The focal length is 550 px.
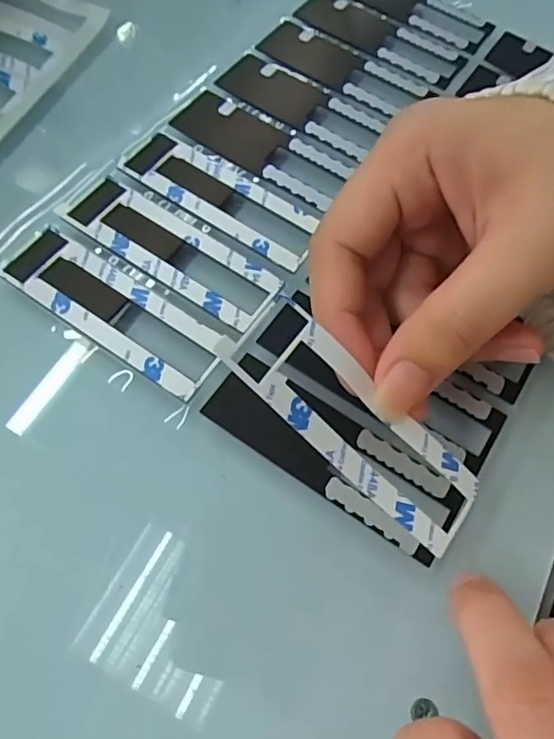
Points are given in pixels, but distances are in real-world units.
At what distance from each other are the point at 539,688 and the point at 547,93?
5.91 inches

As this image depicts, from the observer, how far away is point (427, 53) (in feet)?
0.90

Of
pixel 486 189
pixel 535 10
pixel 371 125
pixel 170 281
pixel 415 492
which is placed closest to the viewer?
pixel 486 189

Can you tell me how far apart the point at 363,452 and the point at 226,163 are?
0.441ft

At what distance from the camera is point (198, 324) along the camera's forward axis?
0.20 m

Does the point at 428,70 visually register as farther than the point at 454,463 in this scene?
Yes

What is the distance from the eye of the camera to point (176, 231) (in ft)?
0.71

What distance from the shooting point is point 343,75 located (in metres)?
0.26

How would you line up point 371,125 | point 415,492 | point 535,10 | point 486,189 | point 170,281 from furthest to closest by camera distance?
point 535,10 → point 371,125 → point 170,281 → point 415,492 → point 486,189

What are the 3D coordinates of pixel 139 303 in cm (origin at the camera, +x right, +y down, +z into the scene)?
(-5.0, -2.4, 20.1)

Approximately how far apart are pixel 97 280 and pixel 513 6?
1.577ft

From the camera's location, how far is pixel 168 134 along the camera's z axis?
0.780 ft

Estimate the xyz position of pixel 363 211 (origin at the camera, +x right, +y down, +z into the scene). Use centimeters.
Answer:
(2.5, -4.5, 15.8)

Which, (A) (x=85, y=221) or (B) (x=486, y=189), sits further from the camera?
(A) (x=85, y=221)

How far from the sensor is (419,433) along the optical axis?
0.17 meters

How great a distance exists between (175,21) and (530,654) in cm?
30.9

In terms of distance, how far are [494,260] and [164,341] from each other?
111 mm

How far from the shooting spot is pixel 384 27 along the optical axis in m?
0.28

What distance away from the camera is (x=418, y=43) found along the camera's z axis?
27.7cm

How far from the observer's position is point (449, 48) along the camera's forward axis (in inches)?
10.84

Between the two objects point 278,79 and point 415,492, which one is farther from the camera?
point 278,79

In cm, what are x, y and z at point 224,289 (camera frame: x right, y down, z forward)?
(-2.0, -3.0, 20.8)
